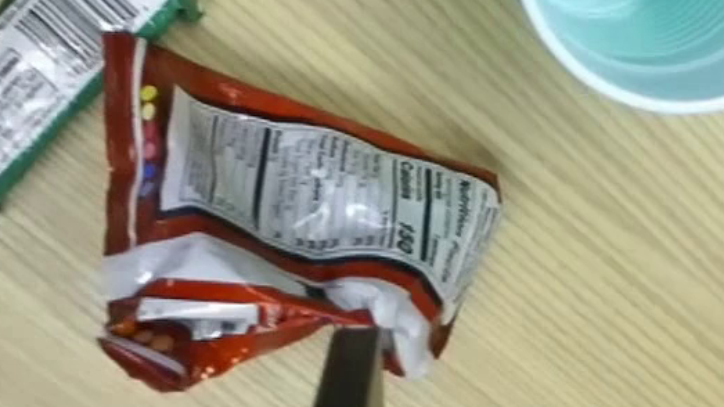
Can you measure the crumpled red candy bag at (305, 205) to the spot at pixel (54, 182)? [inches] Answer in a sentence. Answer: Between the crumpled red candy bag at (305, 205) and the spot at pixel (54, 182), the distance is 4.1 in.
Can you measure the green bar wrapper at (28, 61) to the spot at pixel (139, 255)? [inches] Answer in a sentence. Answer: Between the green bar wrapper at (28, 61) and the spot at pixel (139, 255), the distance is 3.2 in.
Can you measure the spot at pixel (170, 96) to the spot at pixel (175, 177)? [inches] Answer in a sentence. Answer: Between the spot at pixel (170, 96) and the spot at pixel (175, 177), the distance is 1.3 in.
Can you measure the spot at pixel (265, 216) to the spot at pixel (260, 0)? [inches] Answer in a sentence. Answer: Between the spot at pixel (265, 216) and the spot at pixel (260, 0), the distance is 3.3 in.
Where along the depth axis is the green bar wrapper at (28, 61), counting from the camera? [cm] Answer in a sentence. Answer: In this image, the depth of the green bar wrapper at (28, 61) is roughly 34.4 cm.
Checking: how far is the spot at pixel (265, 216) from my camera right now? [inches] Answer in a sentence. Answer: From the lens, the spot at pixel (265, 216) is about 12.8 in away.
